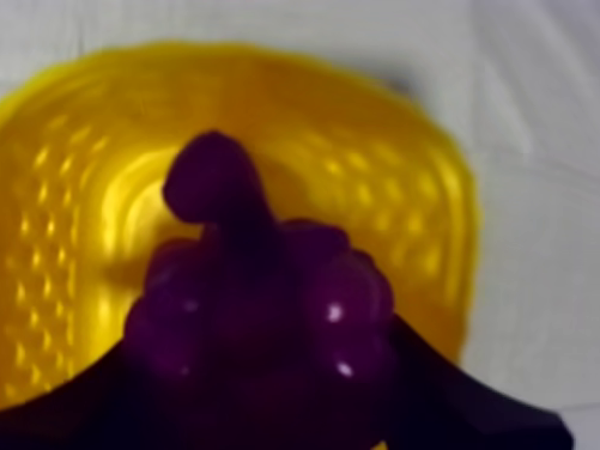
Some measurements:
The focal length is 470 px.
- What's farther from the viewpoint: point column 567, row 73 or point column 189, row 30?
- The farther one is point column 567, row 73.
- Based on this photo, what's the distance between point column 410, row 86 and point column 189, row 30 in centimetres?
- ~12.7cm
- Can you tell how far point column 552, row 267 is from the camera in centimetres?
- Somewhere near 27.4cm.
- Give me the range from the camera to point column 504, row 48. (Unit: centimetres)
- Point column 504, row 48 sits about 26.2cm away.
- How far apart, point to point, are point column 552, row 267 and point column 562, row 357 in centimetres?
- Just about 6.7cm.
